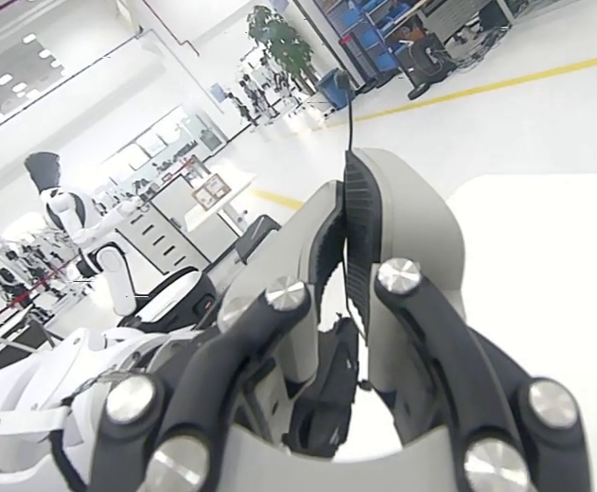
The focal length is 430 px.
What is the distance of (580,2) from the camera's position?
9.226 ft

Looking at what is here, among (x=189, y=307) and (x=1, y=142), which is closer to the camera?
(x=189, y=307)

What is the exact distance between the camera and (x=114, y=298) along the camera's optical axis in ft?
10.262

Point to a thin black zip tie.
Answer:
(347, 114)

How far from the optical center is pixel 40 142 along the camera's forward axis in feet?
21.102

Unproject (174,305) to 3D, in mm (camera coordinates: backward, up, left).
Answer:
(-2928, -341, 774)

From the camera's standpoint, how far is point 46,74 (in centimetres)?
643.1

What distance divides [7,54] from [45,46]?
1.664 ft

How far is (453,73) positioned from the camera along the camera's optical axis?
147.16 inches

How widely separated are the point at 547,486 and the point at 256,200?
15.469ft

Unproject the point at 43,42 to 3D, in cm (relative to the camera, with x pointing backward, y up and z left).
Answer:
(-632.0, 311.1, 377.8)

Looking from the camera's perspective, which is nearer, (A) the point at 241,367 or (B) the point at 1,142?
(A) the point at 241,367

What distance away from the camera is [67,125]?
6.402 m

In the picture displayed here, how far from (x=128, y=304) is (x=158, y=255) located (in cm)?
57.3

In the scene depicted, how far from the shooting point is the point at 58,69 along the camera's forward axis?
6.435 m

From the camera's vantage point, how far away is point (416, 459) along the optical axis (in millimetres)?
66

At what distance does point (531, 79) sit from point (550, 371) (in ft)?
9.080

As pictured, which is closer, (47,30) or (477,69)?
(477,69)
